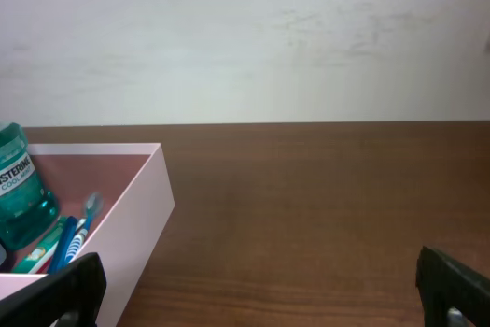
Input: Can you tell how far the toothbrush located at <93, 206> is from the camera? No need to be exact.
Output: ~39 cm
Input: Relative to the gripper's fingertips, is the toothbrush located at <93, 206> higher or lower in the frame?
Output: higher
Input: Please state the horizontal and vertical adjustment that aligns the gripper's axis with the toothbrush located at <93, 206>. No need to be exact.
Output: left by 20 cm; down by 15 cm
